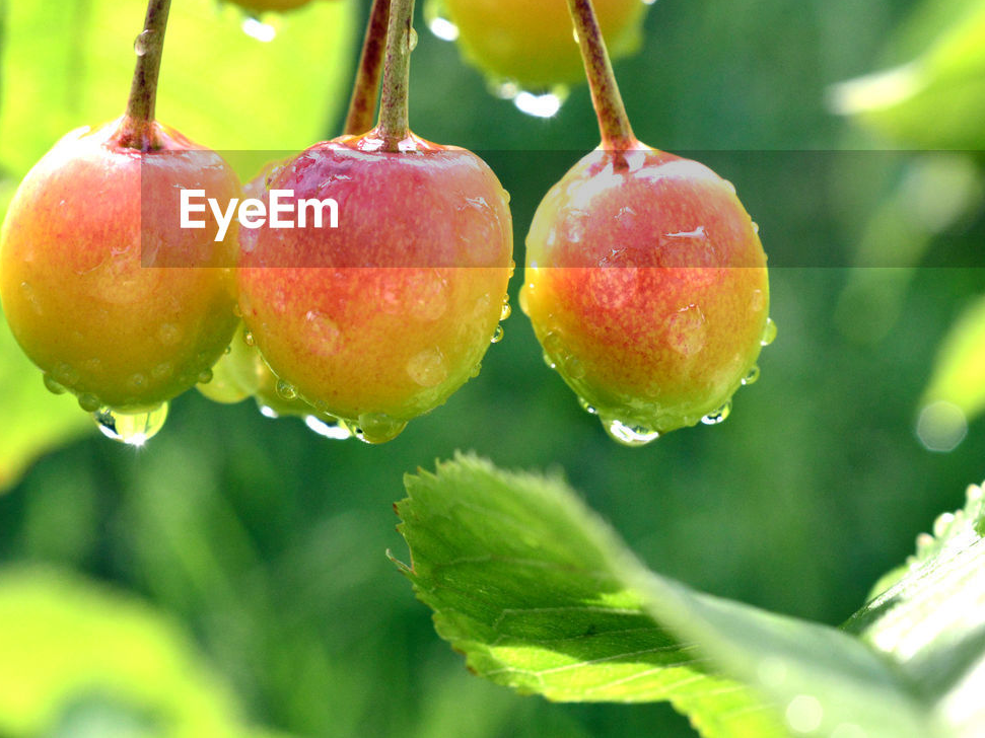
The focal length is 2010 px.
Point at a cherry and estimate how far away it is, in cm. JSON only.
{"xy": [378, 279], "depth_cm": 13.2}
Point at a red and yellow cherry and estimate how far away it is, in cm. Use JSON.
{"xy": [118, 267], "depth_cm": 13.6}
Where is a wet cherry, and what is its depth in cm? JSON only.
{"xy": [647, 288], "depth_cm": 13.7}
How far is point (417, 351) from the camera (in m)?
0.133
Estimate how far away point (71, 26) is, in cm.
20.0
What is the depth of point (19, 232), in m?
0.139
